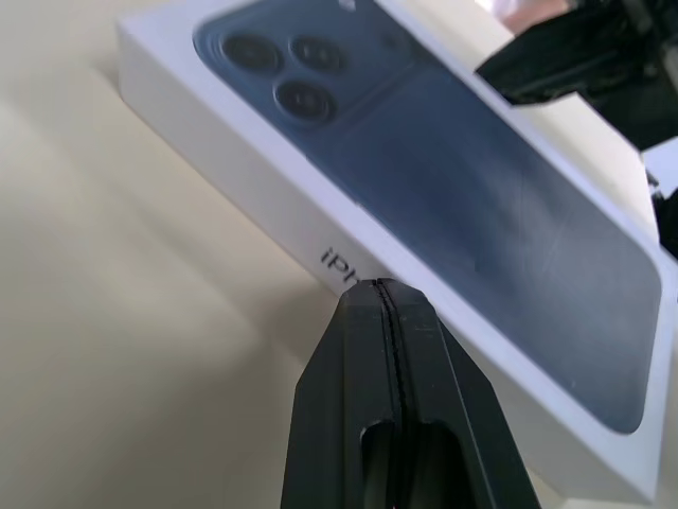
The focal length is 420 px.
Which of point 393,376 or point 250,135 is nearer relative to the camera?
point 393,376

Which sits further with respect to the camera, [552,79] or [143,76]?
[552,79]

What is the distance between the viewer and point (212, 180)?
0.382 ft

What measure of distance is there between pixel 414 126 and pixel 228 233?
62mm

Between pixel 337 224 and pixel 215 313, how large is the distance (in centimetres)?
3.5

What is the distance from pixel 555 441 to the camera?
0.098 metres

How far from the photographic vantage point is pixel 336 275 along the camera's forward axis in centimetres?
10.7

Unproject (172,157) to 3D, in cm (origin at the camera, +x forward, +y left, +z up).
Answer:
(11.6, 4.6, 2.7)

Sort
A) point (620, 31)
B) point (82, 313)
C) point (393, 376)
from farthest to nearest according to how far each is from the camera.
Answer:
point (620, 31) > point (82, 313) > point (393, 376)

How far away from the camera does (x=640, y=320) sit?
125 millimetres

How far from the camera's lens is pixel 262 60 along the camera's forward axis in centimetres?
10.8

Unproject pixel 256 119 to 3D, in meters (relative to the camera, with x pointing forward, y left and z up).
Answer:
(0.101, 0.020, 0.033)

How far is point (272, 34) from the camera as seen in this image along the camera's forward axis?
0.115 meters

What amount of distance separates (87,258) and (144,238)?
0.51 inches

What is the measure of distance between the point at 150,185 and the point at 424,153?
7.4 centimetres

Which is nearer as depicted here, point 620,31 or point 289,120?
point 289,120

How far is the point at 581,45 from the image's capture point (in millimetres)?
164

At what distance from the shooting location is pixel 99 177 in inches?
4.02

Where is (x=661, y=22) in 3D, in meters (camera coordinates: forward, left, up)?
(0.150, -0.117, 0.085)

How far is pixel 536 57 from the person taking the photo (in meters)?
0.165

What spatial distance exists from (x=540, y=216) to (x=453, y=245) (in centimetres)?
4.6

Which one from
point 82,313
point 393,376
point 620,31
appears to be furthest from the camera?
point 620,31

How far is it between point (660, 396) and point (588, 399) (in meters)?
0.028
